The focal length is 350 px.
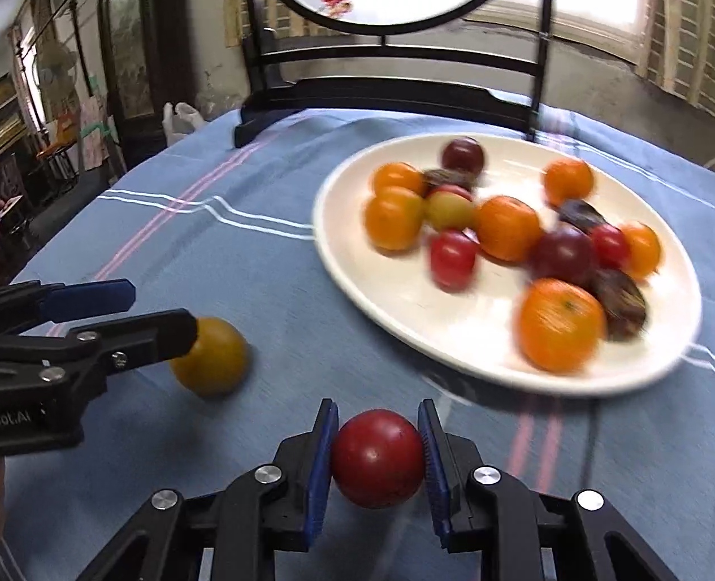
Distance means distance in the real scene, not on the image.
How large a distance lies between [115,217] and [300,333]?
28.2cm

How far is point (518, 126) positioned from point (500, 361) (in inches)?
11.36

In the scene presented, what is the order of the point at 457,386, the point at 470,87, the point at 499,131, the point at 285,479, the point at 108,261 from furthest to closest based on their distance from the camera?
the point at 499,131 → the point at 470,87 → the point at 108,261 → the point at 457,386 → the point at 285,479

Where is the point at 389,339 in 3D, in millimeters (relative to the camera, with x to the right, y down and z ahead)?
(16, 24, 172)

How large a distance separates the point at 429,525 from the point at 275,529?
0.079 metres

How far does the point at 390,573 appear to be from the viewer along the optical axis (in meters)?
0.098

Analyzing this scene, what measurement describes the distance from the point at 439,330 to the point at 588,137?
421 millimetres

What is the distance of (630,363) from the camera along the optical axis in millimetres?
131

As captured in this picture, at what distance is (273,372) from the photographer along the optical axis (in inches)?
6.53

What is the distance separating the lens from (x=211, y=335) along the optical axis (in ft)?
0.486

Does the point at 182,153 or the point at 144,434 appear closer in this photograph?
the point at 144,434

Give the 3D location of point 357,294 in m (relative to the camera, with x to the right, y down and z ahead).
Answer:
(0.000, 0.002, 0.149)

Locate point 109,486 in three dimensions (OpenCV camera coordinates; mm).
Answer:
(-129, 95, 123)

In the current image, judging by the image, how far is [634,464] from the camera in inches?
4.23

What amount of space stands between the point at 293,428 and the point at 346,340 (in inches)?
2.05

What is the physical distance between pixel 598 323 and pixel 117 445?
24.4 cm

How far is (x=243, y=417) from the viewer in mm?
150

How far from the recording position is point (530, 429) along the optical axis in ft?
0.430

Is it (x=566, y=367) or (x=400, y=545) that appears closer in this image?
(x=400, y=545)

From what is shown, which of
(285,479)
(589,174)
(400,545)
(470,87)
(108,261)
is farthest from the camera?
(470,87)

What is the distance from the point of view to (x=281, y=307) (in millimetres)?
195

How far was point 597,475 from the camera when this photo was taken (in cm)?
10.9

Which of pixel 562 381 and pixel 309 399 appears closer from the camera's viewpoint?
pixel 562 381
